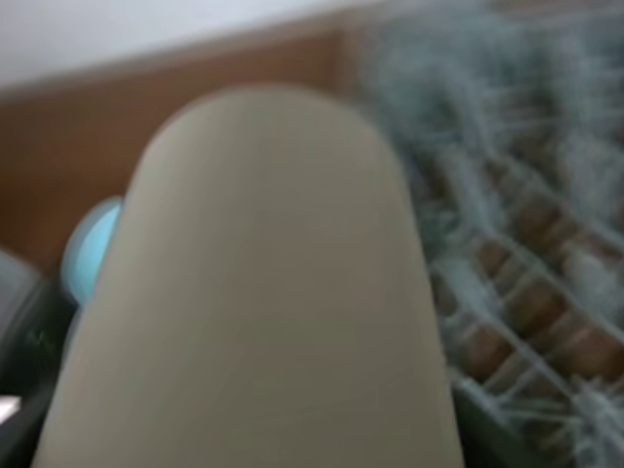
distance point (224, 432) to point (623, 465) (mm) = 267
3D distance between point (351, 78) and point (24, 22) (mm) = 389
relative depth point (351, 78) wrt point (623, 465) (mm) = 187
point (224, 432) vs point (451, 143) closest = point (224, 432)
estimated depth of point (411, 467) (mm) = 69
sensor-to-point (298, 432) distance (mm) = 65
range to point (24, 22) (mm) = 563
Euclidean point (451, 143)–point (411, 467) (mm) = 320
